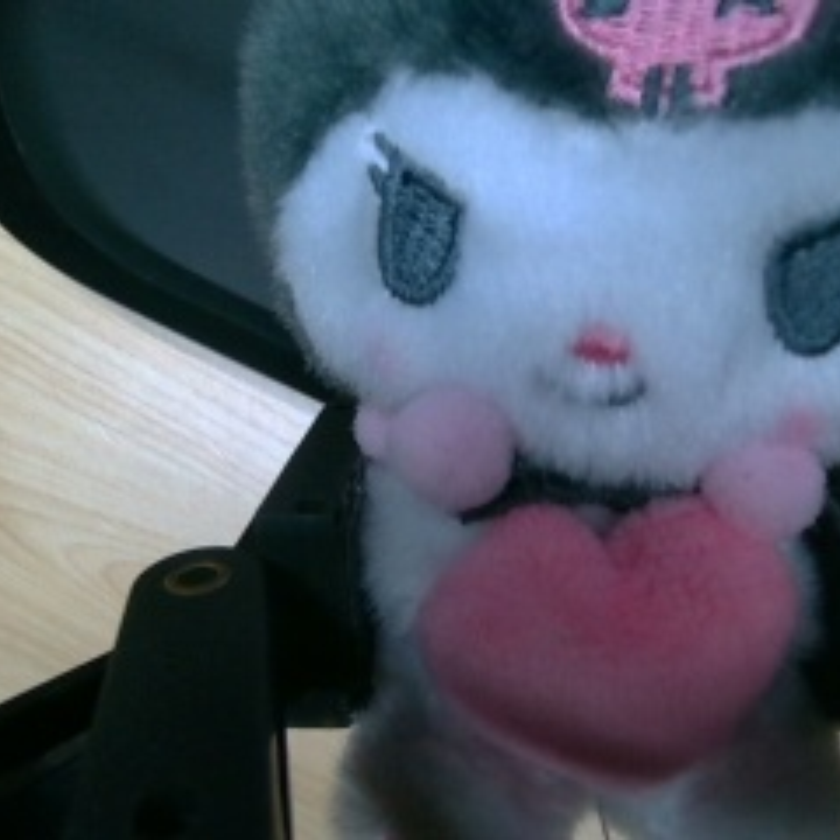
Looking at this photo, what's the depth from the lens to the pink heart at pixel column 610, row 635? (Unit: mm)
66 mm
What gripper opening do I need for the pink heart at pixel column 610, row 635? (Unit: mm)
28 mm
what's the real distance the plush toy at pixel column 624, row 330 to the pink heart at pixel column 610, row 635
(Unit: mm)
26 mm
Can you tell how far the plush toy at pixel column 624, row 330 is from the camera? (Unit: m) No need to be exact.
0.06 m
